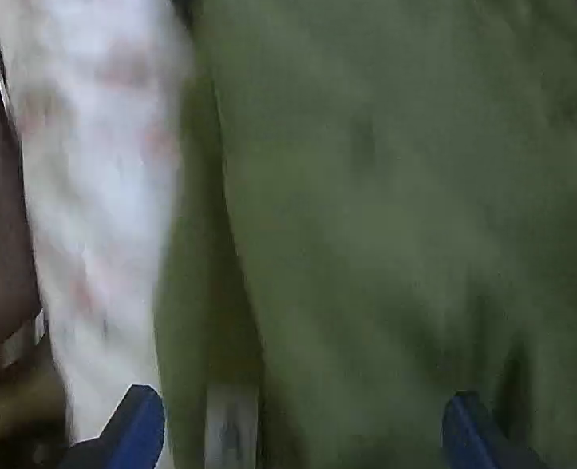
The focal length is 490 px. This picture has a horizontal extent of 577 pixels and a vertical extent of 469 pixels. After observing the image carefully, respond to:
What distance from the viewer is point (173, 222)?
0.232m

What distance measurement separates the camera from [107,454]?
0.082 meters

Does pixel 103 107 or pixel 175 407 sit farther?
pixel 103 107

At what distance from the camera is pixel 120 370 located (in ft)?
0.674

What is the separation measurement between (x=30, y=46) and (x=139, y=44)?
7.6 centimetres

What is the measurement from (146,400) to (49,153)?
19.0 centimetres

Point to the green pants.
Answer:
(403, 205)

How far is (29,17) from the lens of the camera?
0.912ft

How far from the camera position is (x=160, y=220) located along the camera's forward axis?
0.767 ft

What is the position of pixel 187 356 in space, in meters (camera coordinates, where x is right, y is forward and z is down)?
(-0.043, 0.201, 0.051)

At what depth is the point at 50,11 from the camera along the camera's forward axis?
0.896ft

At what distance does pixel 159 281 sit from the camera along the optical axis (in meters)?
0.220

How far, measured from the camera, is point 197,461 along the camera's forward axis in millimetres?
183

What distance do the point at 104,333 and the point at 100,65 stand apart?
0.513 ft

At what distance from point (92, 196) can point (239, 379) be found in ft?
0.389

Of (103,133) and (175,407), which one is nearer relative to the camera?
(175,407)

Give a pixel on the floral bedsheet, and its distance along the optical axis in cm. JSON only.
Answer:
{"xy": [92, 141], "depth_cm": 24.3}

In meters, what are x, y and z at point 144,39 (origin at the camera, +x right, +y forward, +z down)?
(-0.089, 0.279, -0.122)
